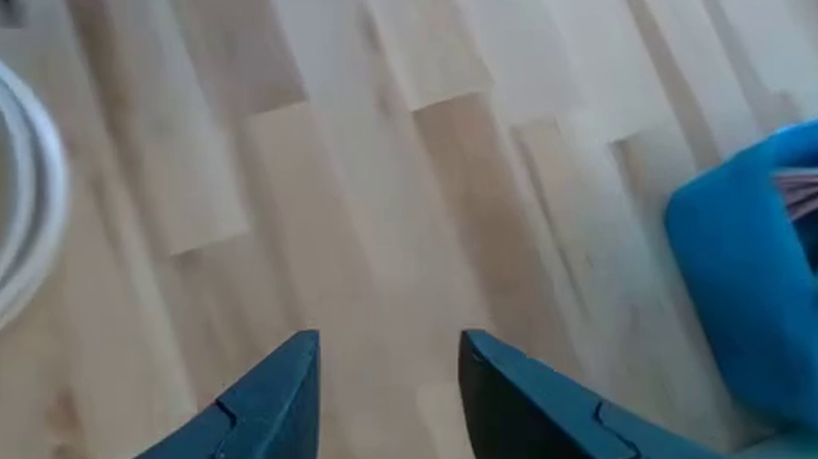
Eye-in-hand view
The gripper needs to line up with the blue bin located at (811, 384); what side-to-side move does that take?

Right by 6.7 inches.

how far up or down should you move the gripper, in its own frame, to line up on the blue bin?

Down by 2.6 inches.

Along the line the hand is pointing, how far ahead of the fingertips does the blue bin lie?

3.5 inches.

